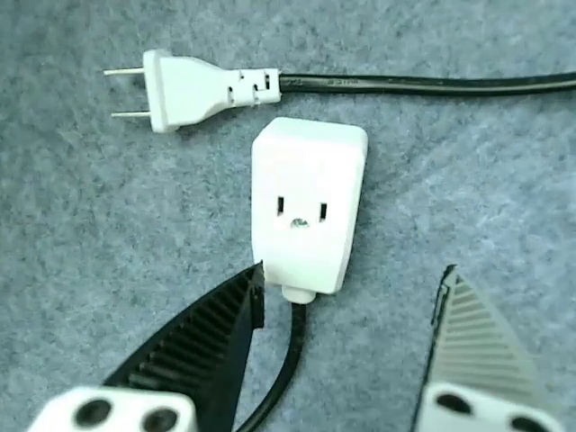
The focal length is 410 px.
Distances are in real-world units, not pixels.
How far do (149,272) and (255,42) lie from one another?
90mm

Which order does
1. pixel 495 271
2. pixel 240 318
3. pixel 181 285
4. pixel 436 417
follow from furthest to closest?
pixel 181 285, pixel 495 271, pixel 240 318, pixel 436 417

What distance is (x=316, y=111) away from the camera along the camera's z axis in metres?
0.120

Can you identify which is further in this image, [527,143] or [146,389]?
[527,143]

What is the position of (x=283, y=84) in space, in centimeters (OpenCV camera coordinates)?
(-0.1, -3.8, 11.6)

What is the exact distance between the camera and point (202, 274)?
0.488ft

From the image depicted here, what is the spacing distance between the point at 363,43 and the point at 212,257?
85 millimetres

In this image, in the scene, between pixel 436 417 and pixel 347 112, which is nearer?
pixel 436 417

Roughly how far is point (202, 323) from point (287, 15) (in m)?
0.085

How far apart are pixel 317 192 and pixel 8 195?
121 millimetres

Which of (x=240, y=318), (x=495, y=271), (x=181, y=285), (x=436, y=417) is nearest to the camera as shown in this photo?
(x=436, y=417)

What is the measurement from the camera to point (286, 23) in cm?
11.4

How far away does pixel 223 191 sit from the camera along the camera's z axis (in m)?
0.136

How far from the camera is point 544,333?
132 mm

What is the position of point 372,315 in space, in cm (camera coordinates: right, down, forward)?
(2.9, 3.5, 14.2)

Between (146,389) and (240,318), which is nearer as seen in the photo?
(146,389)

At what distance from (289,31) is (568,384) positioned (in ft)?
0.479

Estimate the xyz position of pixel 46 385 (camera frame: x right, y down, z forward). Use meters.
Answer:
(-0.110, 0.077, 0.185)

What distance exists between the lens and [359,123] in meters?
0.119

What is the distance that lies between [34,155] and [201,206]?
6.3 centimetres

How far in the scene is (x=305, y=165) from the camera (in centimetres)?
10.7

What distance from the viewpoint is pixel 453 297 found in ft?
0.340

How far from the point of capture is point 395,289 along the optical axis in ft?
0.447
